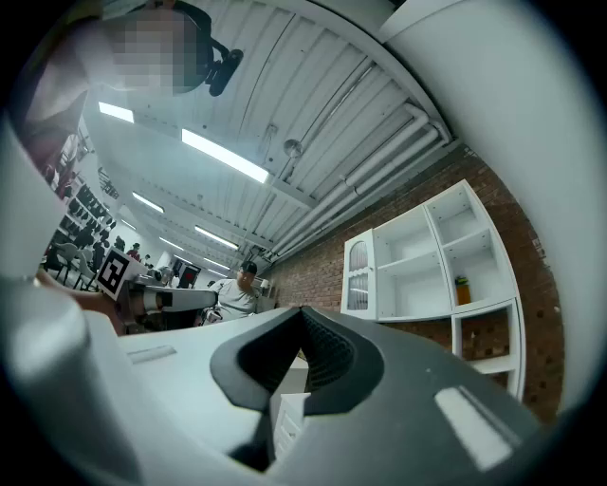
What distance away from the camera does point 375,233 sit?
104.0 centimetres

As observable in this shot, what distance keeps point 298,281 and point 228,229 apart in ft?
7.102

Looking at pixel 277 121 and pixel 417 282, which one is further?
pixel 277 121

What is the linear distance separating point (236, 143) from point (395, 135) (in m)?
1.909

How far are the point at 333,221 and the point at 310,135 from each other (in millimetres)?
1135

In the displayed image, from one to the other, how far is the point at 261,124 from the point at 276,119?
198 millimetres

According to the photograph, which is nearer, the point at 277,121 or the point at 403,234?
the point at 403,234

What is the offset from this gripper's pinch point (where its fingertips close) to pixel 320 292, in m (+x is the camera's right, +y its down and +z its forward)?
(0.212, 0.655, 1.663)

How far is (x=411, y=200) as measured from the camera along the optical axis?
44.66 inches

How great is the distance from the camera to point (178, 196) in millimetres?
2650

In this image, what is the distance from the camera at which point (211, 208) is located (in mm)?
2880

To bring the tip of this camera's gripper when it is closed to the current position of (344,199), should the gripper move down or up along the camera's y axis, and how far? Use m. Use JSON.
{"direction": "up", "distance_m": 0.500}

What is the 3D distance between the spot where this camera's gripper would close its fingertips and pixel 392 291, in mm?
1056

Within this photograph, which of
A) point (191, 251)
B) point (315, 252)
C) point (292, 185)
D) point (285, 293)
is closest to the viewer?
point (292, 185)

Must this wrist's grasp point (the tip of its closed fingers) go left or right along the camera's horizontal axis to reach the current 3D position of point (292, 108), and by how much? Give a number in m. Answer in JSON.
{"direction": "left", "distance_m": 0.113}

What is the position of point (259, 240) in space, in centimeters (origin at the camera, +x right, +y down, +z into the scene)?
(-114.8, 7.1, 357.4)

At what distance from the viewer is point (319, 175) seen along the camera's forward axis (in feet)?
6.045

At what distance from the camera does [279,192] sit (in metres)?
1.945

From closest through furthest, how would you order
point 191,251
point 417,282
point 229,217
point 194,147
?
1. point 417,282
2. point 194,147
3. point 229,217
4. point 191,251

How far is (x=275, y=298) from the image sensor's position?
2974mm

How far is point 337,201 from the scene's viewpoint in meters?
1.953

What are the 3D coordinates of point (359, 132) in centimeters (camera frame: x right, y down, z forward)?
(59.5, -112.6, 127.1)

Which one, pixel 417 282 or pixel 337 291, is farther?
pixel 337 291

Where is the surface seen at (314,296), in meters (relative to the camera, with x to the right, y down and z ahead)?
(0.137, 0.791, 1.842)

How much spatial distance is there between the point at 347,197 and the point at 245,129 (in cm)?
148.5

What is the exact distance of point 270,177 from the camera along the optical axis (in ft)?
6.234

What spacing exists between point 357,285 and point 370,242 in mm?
326
